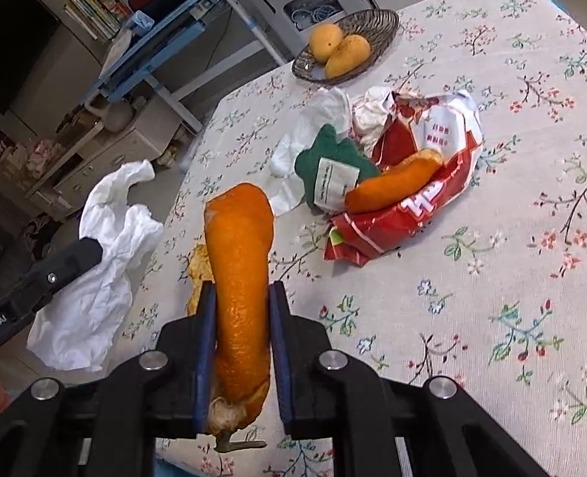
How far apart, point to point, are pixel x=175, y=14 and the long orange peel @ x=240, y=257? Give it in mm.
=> 1066 mm
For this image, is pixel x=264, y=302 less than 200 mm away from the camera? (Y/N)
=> Y
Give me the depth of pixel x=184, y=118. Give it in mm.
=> 1611 mm
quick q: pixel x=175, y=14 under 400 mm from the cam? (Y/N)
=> N
